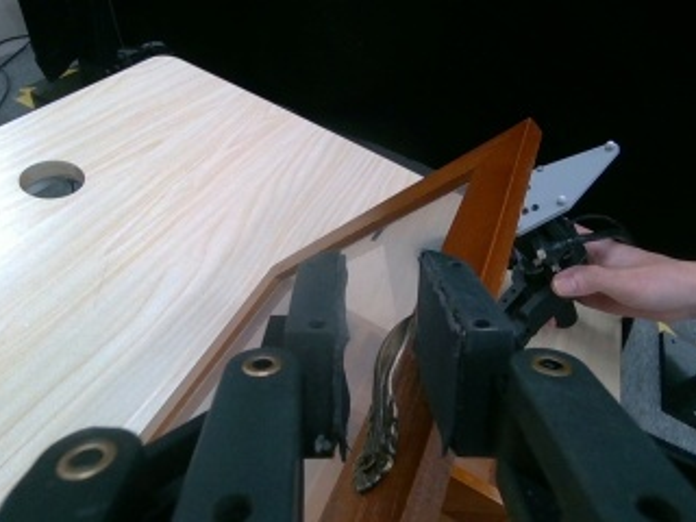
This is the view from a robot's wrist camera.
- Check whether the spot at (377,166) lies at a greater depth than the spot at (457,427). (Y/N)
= Y
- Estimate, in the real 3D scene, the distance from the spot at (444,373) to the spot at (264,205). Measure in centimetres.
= 38.8
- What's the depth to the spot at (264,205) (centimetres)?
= 45.1
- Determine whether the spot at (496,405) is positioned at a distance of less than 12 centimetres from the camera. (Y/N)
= Y
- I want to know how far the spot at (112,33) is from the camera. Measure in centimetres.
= 130.8
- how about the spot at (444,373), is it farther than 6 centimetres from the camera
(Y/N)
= Y
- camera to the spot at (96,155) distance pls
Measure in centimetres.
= 43.4
